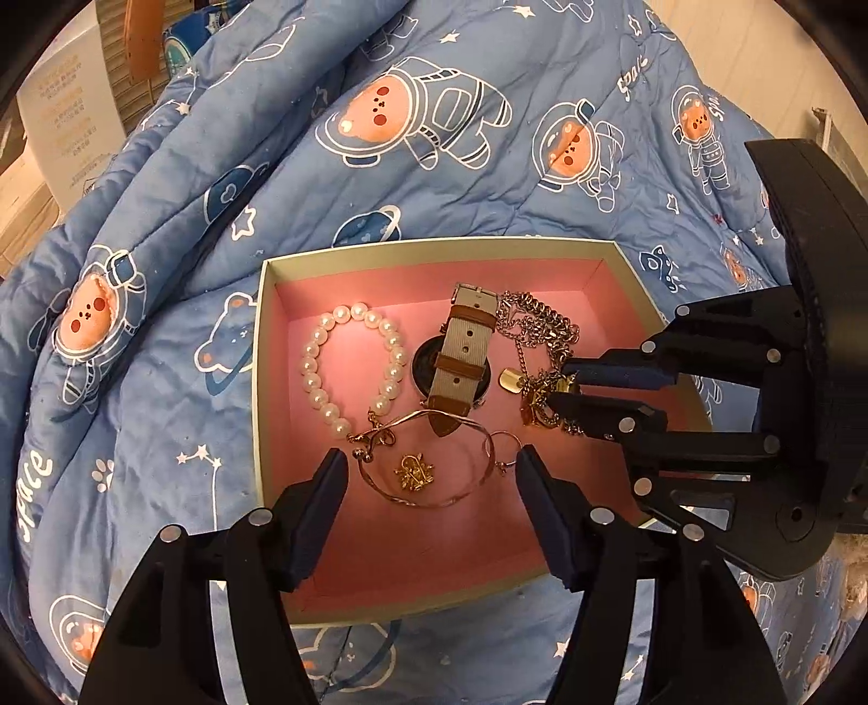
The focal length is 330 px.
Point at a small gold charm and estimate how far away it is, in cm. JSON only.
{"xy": [414, 472], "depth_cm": 14.4}
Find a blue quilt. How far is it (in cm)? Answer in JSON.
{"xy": [434, 135], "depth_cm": 15.7}
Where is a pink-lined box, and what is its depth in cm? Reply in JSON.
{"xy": [434, 251], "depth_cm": 15.6}
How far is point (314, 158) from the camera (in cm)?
15.1
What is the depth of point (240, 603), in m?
0.044
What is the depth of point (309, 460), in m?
0.140
